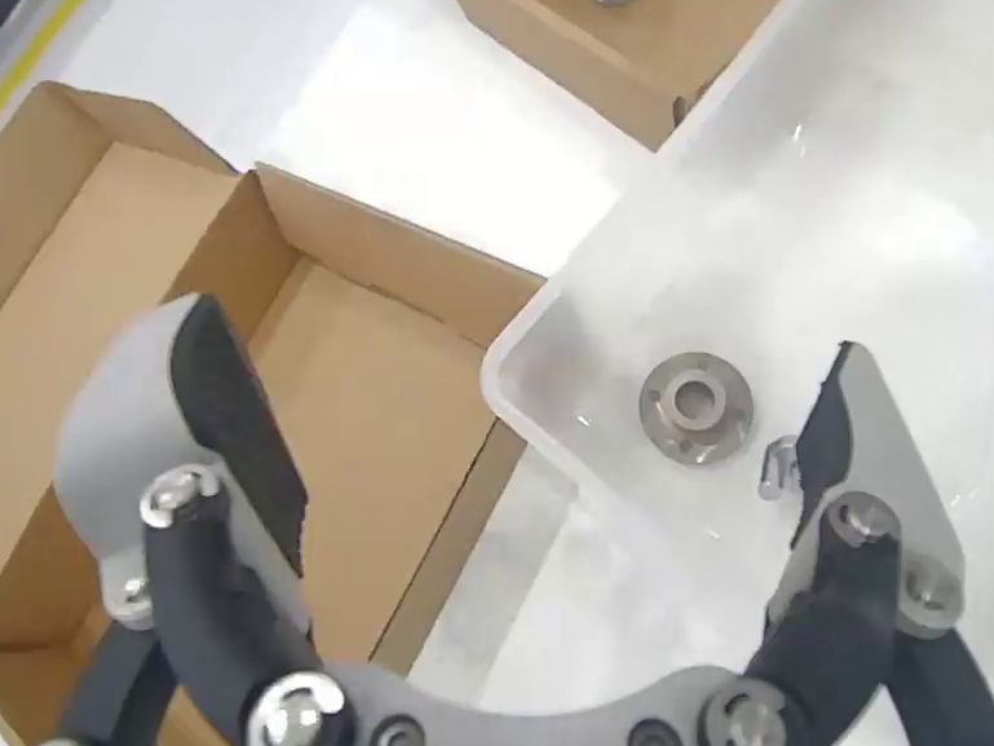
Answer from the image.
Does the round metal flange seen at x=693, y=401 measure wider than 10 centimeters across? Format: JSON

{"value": false}

